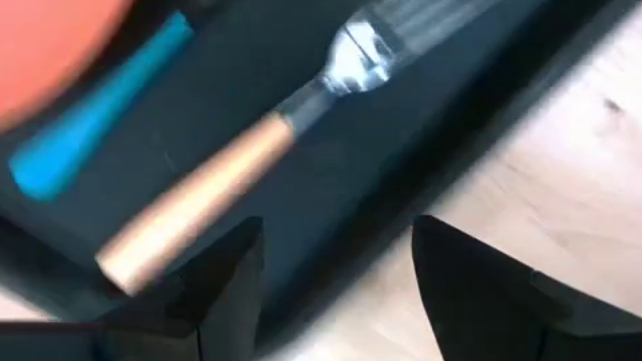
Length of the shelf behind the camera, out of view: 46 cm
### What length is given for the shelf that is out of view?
46 cm

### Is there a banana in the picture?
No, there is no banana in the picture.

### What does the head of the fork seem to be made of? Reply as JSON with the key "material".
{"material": "metal"}

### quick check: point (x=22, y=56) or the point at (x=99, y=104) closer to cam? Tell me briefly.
Closer: point (x=22, y=56)

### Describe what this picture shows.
A blurry close-up shows a fork with a light brown handle in a dark tray, next to a blue object and part of an orange-red one, with black gripper fingers at the bottom edge and a pale wood-like surface at the right.

